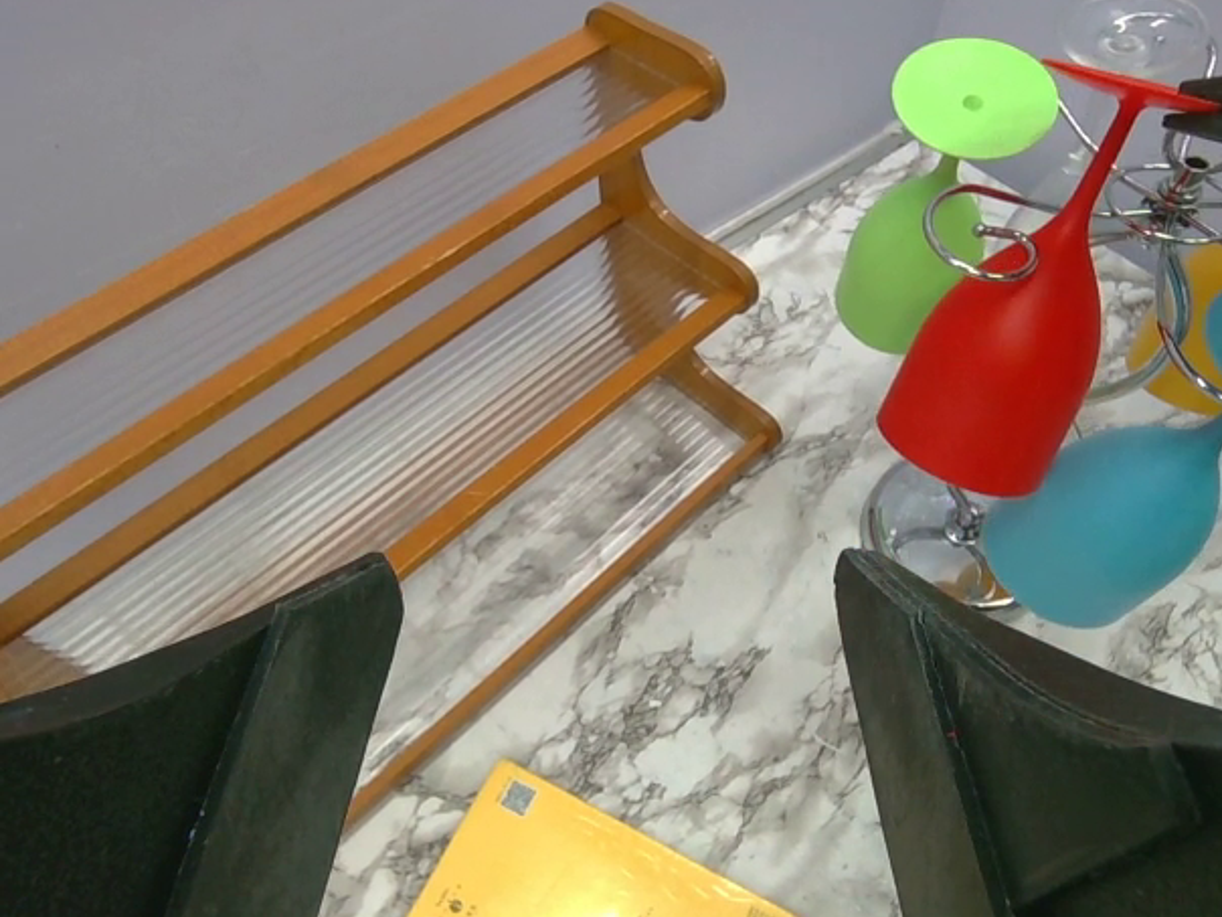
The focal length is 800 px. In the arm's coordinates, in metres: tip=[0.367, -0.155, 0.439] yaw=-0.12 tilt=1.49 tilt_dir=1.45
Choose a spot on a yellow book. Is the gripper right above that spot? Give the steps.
Yellow book: at (537, 869)
Spot straight below the gripper: (658, 885)
Error right in the image ≈ -0.075 m
Error up in the image ≈ 0.010 m
Image right, in the arm's axes = (cos(yaw), sin(yaw)) = (cos(-0.12), sin(-0.12)) = (0.993, -0.120)
Image up, in the arm's axes = (-sin(yaw), cos(yaw)) = (0.120, 0.993)
Move = error right * image right + error up * image up = -0.075 * (0.993, -0.120) + 0.010 * (0.120, 0.993) = (-0.073, 0.019) m
New position = tip + move = (0.367, -0.155) + (-0.073, 0.019) = (0.294, -0.136) m
Distance to move = sqrt((-0.073)^2 + 0.019^2) = 0.075 m
Lined up (within 0.02 m)? 0.075 >= 0.02, so no
